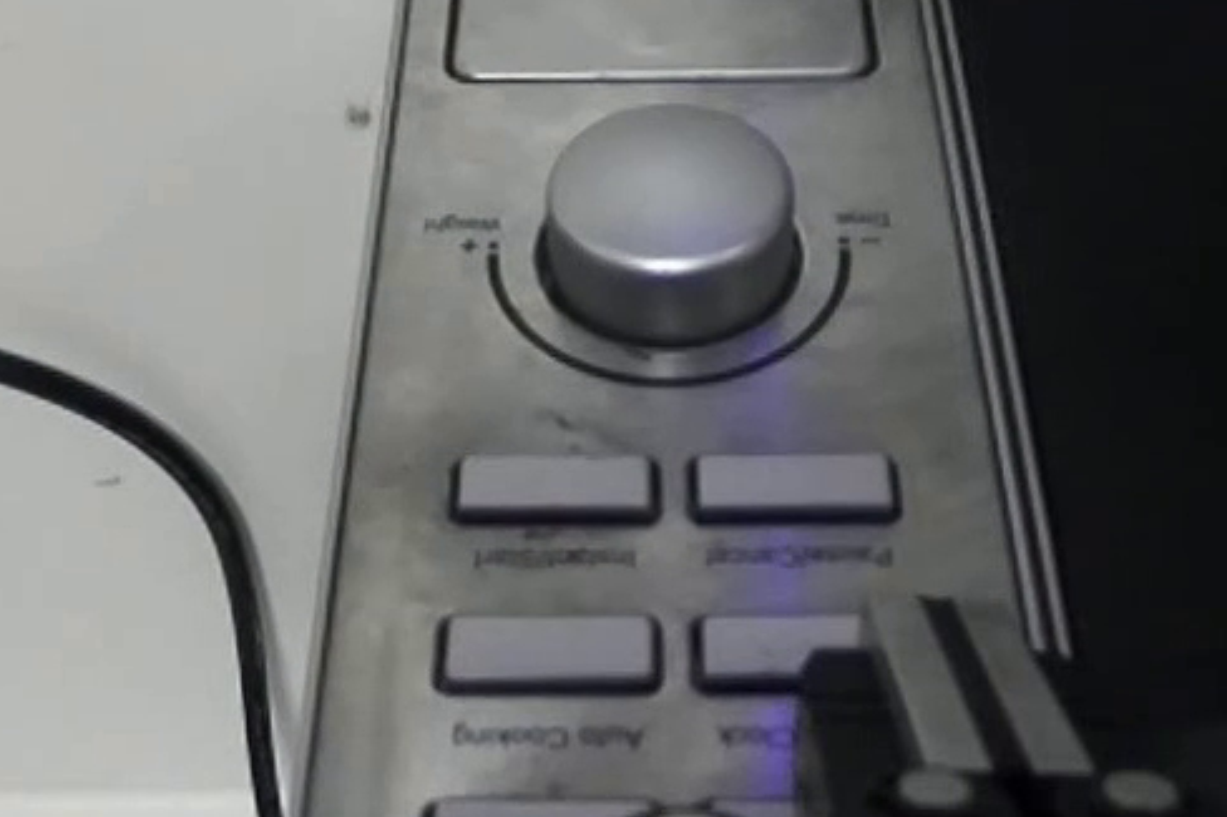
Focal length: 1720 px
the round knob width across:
0.029 metres
